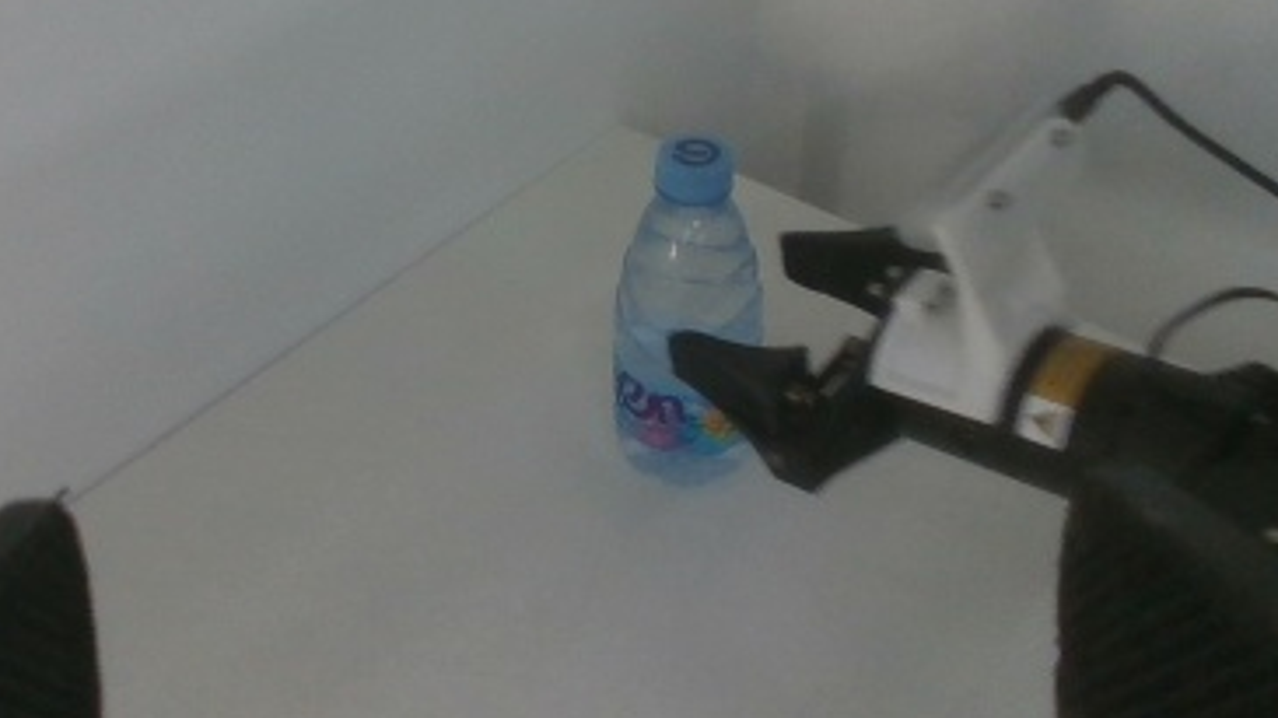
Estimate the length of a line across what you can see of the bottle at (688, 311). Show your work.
Actual size ≈ 6.2 cm
Edge pixels: (614, 311), (761, 311)
Size in the image = 761 - 614 = 147 px
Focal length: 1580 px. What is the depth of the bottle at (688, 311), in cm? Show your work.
Distance from the camera = focal length × actual size / size in the image = 1580 × 6.2 / 147 = 66.6 cm
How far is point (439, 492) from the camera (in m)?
0.754
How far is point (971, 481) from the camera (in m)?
0.720
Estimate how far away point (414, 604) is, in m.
0.703
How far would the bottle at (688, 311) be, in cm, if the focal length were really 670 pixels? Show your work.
Distance from the camera = focal length × actual size / size in the image = 670 × 6.2 / 147 = 28.3 cm
